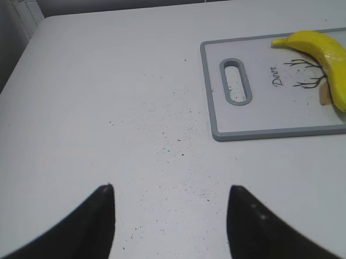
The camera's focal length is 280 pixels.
- Estimate the left/right move needed to align the gripper with the board at column 269, row 132. Round it. Tell me briefly.
- Probably 0.14 metres to the right.
